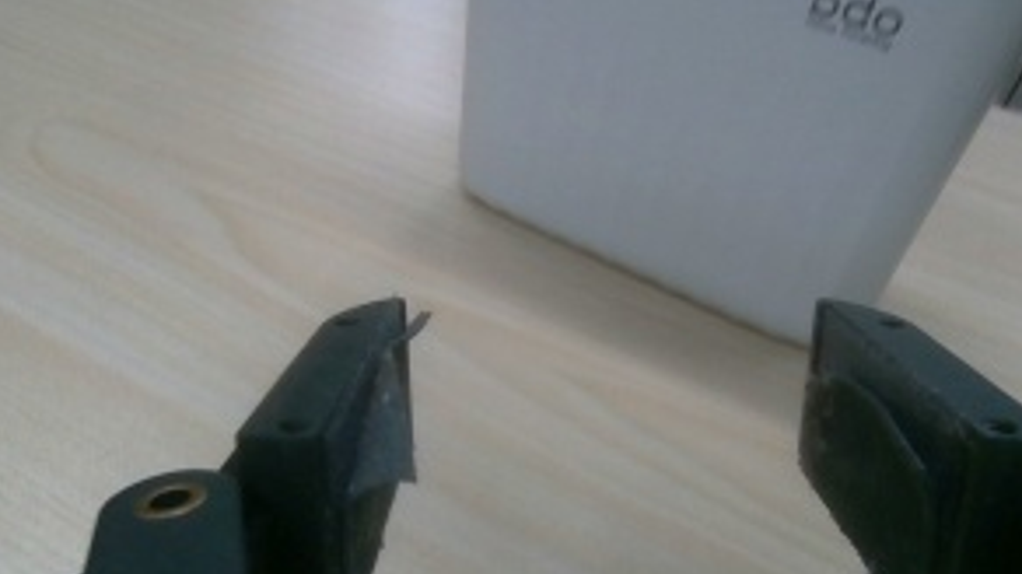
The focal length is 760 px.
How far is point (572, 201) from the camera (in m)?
0.246
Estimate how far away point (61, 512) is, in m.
0.157
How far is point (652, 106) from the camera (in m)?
0.213
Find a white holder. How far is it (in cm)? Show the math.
Location: (743, 92)
Edge pixels: (462, 88), (983, 120)
Size in pixels = √((983 − 462)² + (120 − 88)²) = 522 px
Actual size ≈ 14.7 cm
Depth = focal length × actual size / size in pixels = 760 × 14.7 / 522 = 21.4 cm
